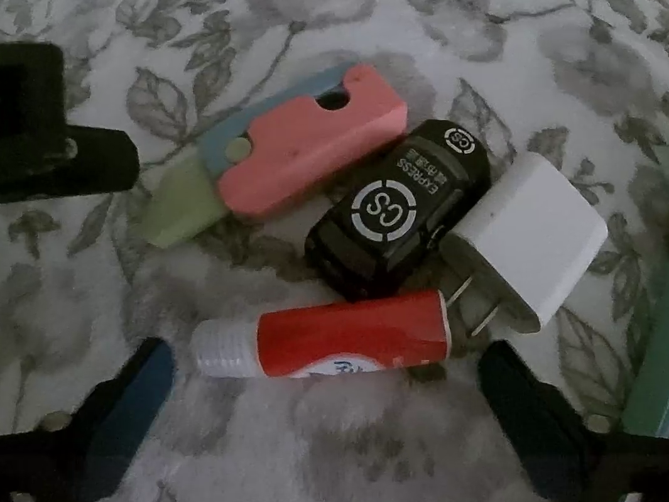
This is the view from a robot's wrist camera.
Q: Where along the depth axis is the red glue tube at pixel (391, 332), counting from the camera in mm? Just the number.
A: 98
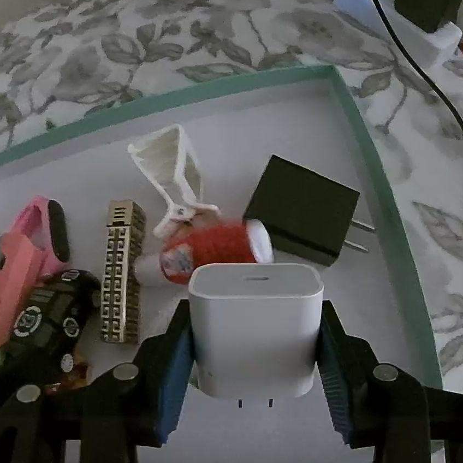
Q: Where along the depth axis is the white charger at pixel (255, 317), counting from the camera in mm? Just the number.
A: 97
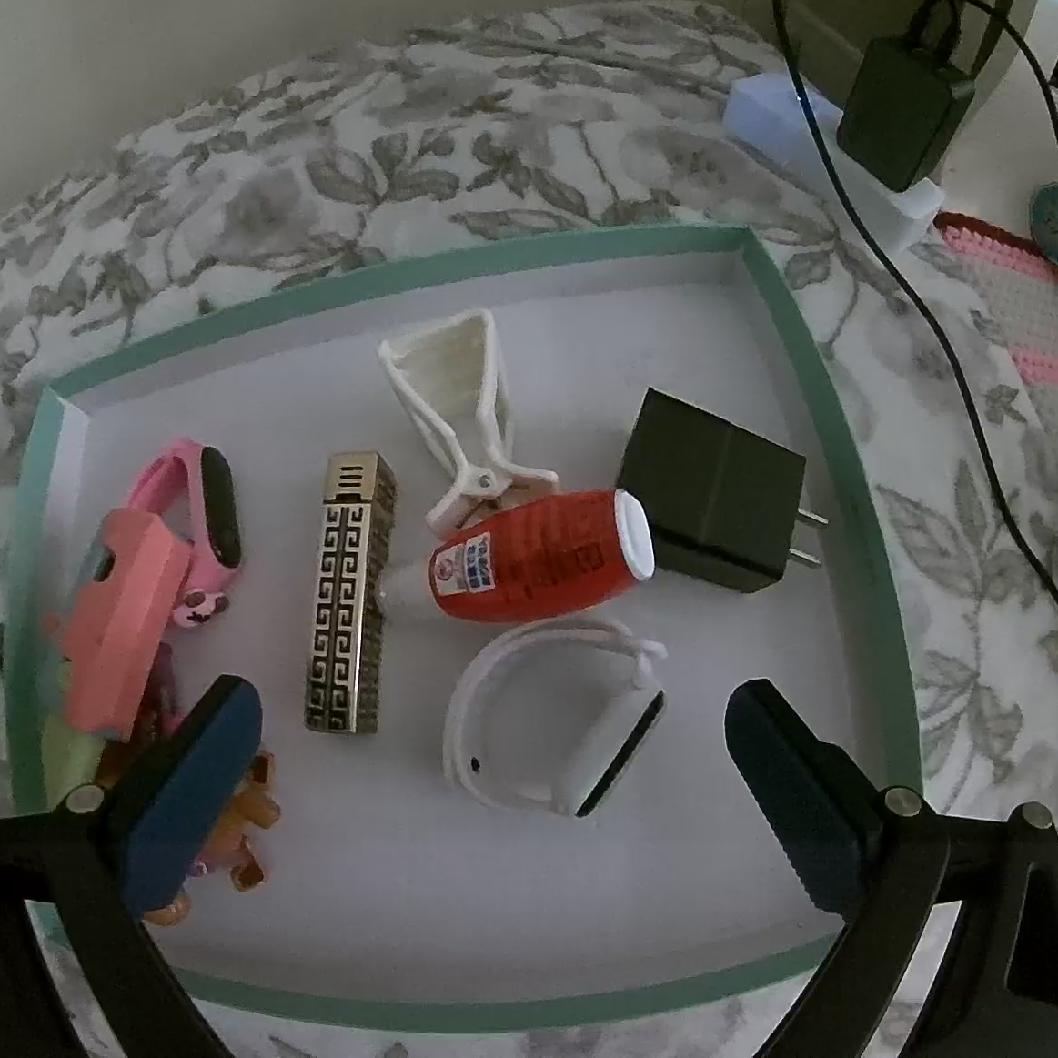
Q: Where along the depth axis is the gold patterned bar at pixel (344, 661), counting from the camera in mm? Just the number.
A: 142
